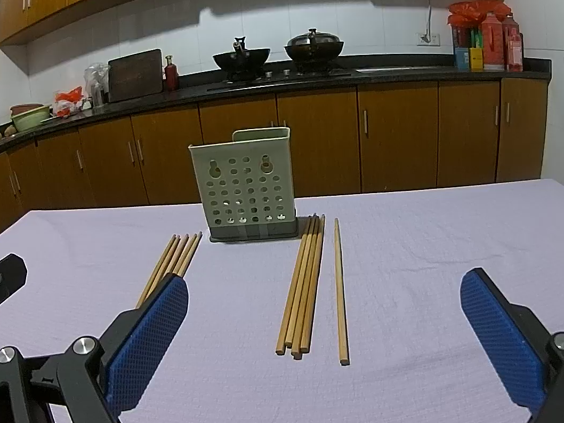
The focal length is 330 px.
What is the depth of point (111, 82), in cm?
188.0
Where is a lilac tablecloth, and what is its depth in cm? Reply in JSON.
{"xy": [433, 260], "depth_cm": 39.3}
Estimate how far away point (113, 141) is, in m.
1.52
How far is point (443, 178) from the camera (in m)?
1.78
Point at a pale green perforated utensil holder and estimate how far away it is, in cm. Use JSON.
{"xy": [246, 185], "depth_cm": 44.2}
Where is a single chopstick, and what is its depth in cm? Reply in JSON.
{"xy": [340, 292], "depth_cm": 35.2}
